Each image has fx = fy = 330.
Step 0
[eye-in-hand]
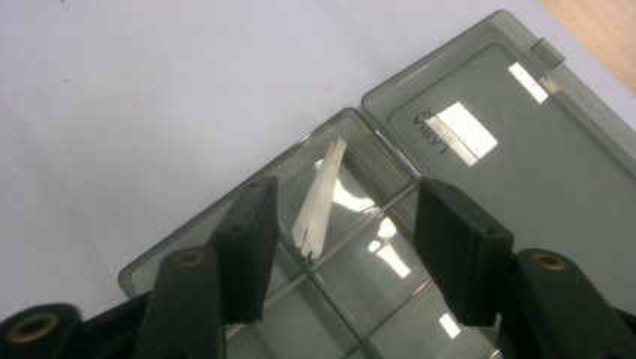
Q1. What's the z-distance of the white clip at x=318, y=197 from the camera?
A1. 6.4 in

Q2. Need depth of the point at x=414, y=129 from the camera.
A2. 7.5 in

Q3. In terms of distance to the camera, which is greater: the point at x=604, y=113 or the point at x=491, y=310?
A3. The point at x=604, y=113

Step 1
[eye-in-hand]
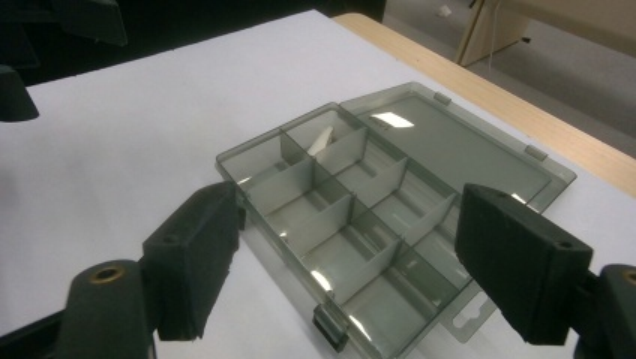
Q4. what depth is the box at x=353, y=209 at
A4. 10.0 in

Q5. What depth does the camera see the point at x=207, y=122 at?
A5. 14.0 in

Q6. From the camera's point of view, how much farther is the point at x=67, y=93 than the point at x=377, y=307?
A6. 5.9 in

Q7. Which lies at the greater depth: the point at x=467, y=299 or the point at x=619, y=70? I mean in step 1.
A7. The point at x=619, y=70

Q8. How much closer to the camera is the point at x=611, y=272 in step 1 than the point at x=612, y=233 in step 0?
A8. 5.0 in

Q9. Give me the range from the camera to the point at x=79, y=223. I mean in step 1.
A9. 10.5 in

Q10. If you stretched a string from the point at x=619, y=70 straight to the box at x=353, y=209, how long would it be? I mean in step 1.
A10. 88.7 in

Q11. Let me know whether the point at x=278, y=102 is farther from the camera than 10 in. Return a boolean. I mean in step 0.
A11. False

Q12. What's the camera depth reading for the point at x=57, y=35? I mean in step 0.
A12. 8.1 in

